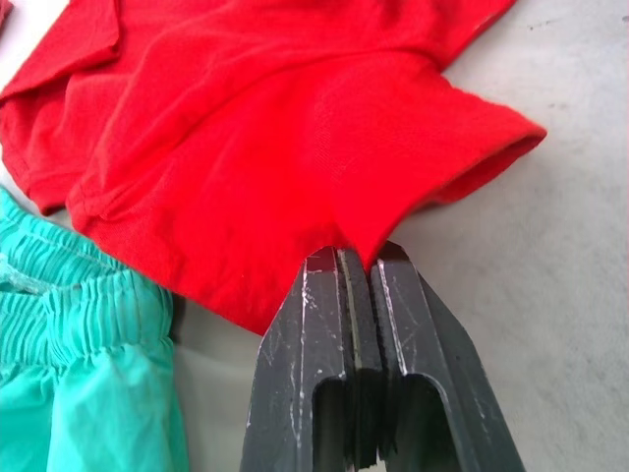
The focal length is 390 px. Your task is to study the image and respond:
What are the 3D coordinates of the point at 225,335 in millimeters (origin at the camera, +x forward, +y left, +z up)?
(124, 29, -33)

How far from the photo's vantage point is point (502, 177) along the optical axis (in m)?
0.11

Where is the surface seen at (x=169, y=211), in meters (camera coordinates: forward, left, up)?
(0.132, 0.050, 0.007)

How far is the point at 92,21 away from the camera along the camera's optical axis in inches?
10.02

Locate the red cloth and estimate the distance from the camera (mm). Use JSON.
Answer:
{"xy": [294, 147], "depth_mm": 125}

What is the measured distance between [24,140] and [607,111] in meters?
0.29

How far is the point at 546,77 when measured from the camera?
12.0 centimetres

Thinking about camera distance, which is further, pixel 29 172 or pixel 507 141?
pixel 29 172

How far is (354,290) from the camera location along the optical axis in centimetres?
7.1

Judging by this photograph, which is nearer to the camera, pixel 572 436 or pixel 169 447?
pixel 572 436

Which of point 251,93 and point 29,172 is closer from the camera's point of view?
point 251,93

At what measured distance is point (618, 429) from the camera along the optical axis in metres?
0.08

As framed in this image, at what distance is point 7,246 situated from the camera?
18.0 cm

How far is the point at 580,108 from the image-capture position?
0.368 feet

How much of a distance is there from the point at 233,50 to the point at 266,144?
0.144 ft

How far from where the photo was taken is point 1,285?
167 millimetres

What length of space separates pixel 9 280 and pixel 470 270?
0.614 feet

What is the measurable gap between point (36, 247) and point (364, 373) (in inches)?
6.89
